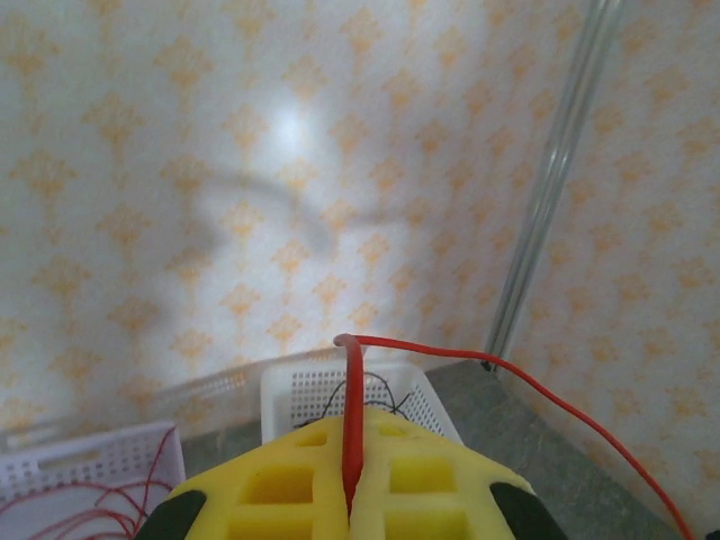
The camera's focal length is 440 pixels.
**Which has more distance from the camera: the surface at (241, 128) or the surface at (195, 21)?
A. the surface at (241, 128)
B. the surface at (195, 21)**
A.

**I'd like the distance from the camera to the surface at (541, 276).
A. 3.327 m
B. 0.869 m
C. 1.700 m**
B.

**How far is the surface at (269, 259) from where the picture was taken?
A. 0.223 m
B. 0.448 m
C. 0.635 m
D. 0.316 m**
C.

**How far is the surface at (707, 397) to the surface at (195, 21)?
A. 0.260 m
B. 0.467 m
C. 0.144 m
D. 0.840 m**
D.

**At what distance from the camera does the surface at (543, 111) appear?
A. 0.754 m
B. 0.394 m
C. 0.206 m
D. 1.443 m**
A.

**Distance of the surface at (169, 408) from the lens?
A. 1.251 m
B. 0.187 m
C. 0.664 m
D. 0.353 m**
C.

**Work out how far the surface at (707, 397) is from the camera's viewpoint.
A. 0.643 m
B. 1.191 m**
A.

